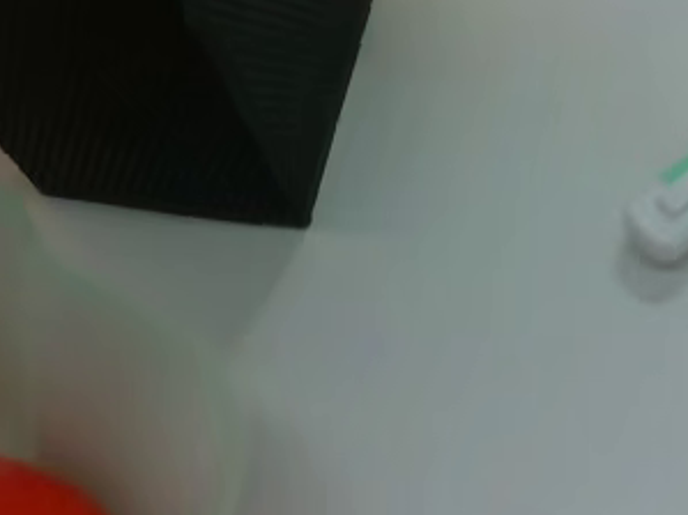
What's the depth of the spot at column 656, row 65 in this frame in cm? Tell me briefly.
=> 35.5 centimeters or so.
From where this photo was taken, how far away is the spot at column 387, row 175 in cm? Tell me briefly.
=> Around 35.3 centimeters.
Can you measure the spot at column 10, row 410 to the spot at column 590, row 201 in cm? Tell me briefly.
=> approx 14.4 centimeters
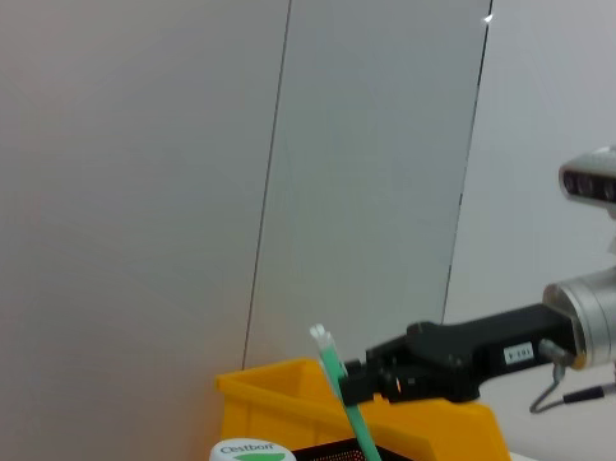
What's the depth of the spot at column 528, row 113 in this frame in cm? Tell me briefly.
=> 97.9 centimeters or so.
From where this photo was taken, how far away is the spot at column 255, row 63 in cm? Tell me briefly.
=> Around 64.2 centimeters.
Can you measure the spot at column 364, row 92 to the spot at column 528, row 113 in cm? Tell me briefly.
=> approx 28.7 centimeters
